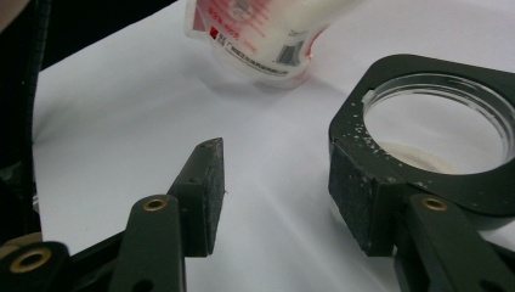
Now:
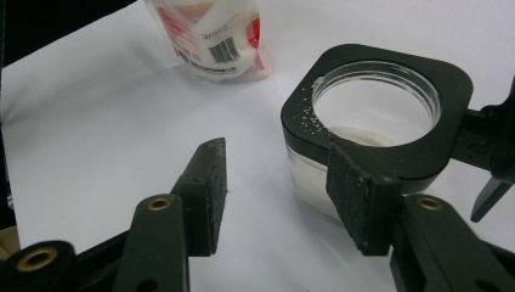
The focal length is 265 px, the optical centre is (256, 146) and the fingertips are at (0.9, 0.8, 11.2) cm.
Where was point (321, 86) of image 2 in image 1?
[371, 101]
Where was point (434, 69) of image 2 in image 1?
[509, 84]
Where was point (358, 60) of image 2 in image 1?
[414, 72]
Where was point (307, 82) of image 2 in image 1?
[357, 96]
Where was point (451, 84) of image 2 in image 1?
out of view
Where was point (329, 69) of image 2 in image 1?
[381, 82]
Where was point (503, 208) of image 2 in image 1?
out of view
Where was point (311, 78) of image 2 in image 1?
[361, 92]
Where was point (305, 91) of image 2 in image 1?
[355, 107]
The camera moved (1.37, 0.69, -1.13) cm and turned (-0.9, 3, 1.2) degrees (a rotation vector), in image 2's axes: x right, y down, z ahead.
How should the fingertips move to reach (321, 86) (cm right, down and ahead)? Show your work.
In image 1: (371, 101)
Lens distortion: small
Without the rotation = (371, 101) rotated by (0.9, -3, -1.2) degrees = (354, 95)
Disparity in x = 354 - 321 = 33 px
Pixels from centre = 354 - 256 = 98 px
Depth = (focal length * move right - pixels from centre * move ahead) / disparity = (265 * 1.37 - 98 * (-1.13)) / 33 = (363.05 - (-110.74)) / 33 = 473.79 / 33 = 14.4 cm
Right of the camera = (x - centre x) * depth / focal length = (321 - 256) * 14.4 / 265 = 3.5 cm
Down from the camera = (y - centre y) * depth / focal length = (86 - 146) * 14.4 / 265 = -3.3 cm
From the fingertips = (right, down, depth) - fingertips = (3.5, -3.3, 14.4) - (0.9, 0.8, 11.2) = (2.6, -4.1, 3.2) cm
Would closing now pinch that exact spot? no
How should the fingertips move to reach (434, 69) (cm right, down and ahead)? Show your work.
In image 1: (509, 84)
Lens distortion: small
Without the rotation = (509, 84) rotated by (0.9, -3, -1.2) degrees = (483, 78)
Disparity in x = 483 - 434 = 49 px
Pixels from centre = 483 - 256 = 227 px
Depth = (focal length * move right - pixels from centre * move ahead) / disparity = (265 * 1.37 - 227 * (-1.13)) / 49 = (363.05 - (-256.51)) / 49 = 619.56 / 49 = 12.6 cm
Right of the camera = (x - centre x) * depth / focal length = (434 - 256) * 12.6 / 265 = 8.5 cm
Down from the camera = (y - centre y) * depth / focal length = (69 - 146) * 12.6 / 265 = -3.7 cm
From the fingertips = (right, down, depth) - fingertips = (8.5, -3.7, 12.6) - (0.9, 0.8, 11.2) = (7.6, -4.5, 1.4) cm
Would closing now pinch that exact spot? no
